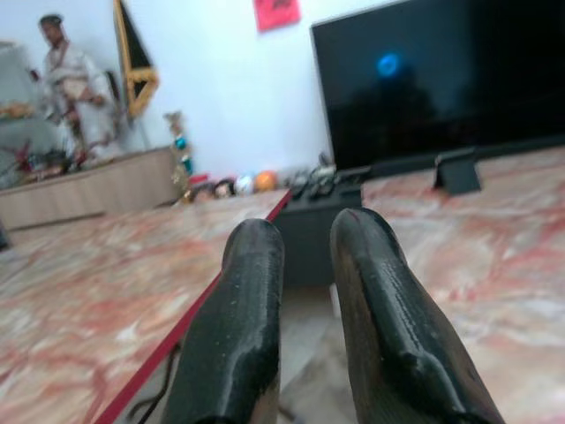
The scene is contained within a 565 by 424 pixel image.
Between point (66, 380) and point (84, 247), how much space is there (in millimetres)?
592

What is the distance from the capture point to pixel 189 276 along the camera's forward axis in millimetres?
578

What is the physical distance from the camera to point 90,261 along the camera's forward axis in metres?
0.770

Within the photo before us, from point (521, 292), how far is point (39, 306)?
0.681 m

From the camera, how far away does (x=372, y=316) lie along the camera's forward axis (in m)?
0.064

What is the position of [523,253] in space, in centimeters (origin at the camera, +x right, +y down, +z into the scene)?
(28.5, 4.7, 42.8)

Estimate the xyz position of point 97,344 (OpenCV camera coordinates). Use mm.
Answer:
(-227, 157, 435)

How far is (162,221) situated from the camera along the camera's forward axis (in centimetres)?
98.2

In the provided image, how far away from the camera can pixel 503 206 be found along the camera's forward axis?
22.96 inches

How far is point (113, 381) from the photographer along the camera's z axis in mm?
362

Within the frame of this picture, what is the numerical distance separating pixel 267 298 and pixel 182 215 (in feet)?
3.214

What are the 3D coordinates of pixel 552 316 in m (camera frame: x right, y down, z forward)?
(0.235, 0.090, 0.315)

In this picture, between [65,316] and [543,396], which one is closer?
[543,396]

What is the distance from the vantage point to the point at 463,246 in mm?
479

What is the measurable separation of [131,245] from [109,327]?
38.2 centimetres

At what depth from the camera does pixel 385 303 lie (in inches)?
2.53

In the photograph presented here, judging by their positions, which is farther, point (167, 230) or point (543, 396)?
point (167, 230)

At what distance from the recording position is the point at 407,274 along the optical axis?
72mm

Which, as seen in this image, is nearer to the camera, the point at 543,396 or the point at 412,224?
the point at 543,396

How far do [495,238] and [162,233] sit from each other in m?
0.692

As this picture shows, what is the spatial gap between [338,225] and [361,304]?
0.106 feet

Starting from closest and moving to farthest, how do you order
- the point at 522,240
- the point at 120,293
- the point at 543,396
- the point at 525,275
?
1. the point at 543,396
2. the point at 525,275
3. the point at 522,240
4. the point at 120,293

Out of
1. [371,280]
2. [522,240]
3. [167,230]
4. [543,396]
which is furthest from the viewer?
[167,230]
